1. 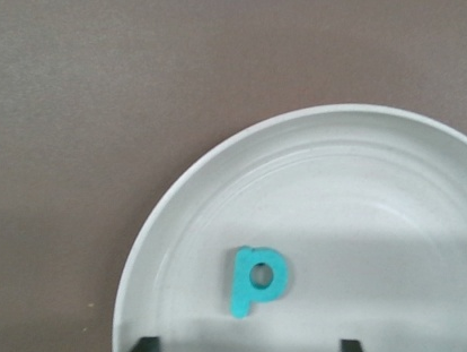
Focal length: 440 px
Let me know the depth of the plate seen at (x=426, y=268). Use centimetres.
19.6 centimeters
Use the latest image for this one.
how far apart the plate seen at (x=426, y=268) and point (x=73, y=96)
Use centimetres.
17.9 centimeters
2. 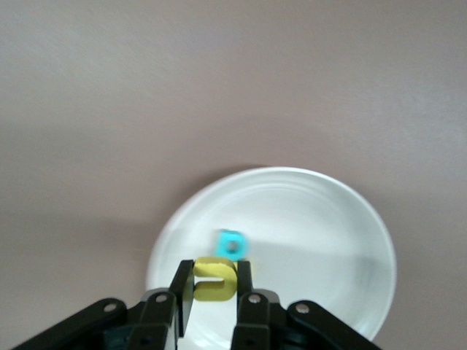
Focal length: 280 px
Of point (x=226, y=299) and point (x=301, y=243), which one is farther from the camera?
point (x=301, y=243)
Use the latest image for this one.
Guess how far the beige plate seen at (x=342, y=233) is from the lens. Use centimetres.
23.7 centimeters
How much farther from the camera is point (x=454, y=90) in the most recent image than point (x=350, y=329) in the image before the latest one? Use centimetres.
3.3 centimeters
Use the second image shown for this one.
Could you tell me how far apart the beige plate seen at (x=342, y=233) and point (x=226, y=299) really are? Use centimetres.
13.1 centimeters
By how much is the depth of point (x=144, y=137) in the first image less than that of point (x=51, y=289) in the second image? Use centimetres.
3.7 centimeters
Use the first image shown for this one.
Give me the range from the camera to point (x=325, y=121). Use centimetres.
18.1 centimeters
